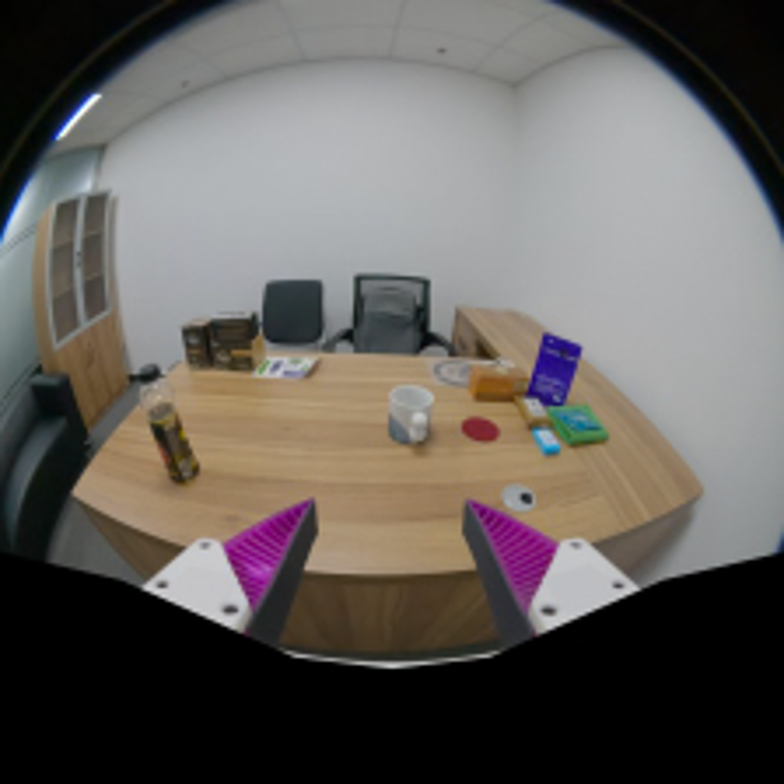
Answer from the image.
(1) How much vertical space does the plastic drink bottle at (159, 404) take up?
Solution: 22 cm
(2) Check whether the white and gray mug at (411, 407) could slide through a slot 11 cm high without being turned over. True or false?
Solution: true
